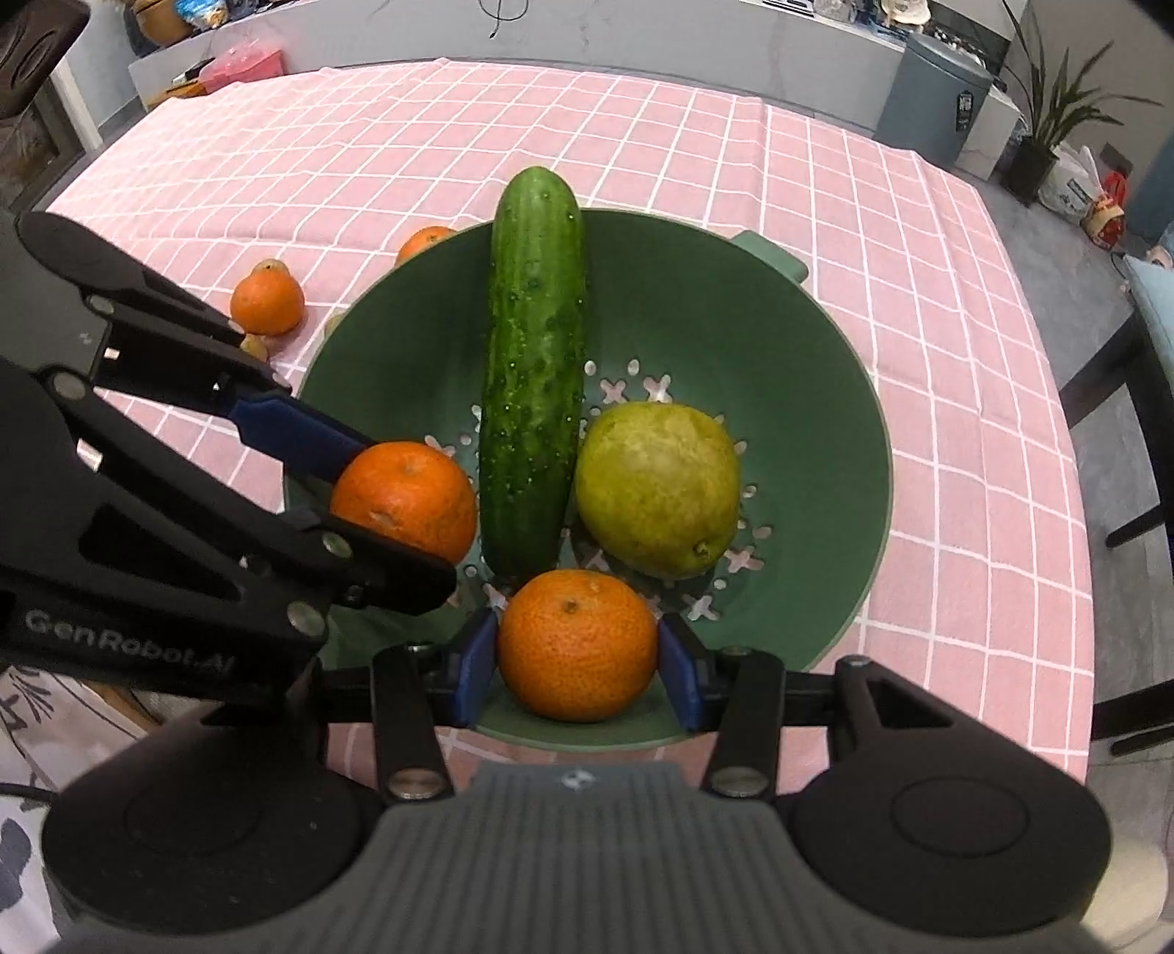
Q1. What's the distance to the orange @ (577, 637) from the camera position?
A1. 13.3cm

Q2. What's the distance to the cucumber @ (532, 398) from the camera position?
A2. 18.3cm

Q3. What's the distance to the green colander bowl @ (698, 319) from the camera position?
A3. 22.1cm

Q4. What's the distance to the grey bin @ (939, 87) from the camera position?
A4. 84.0cm

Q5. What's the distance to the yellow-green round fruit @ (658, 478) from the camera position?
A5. 17.2cm

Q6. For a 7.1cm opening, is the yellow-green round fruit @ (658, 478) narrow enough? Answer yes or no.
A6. Yes

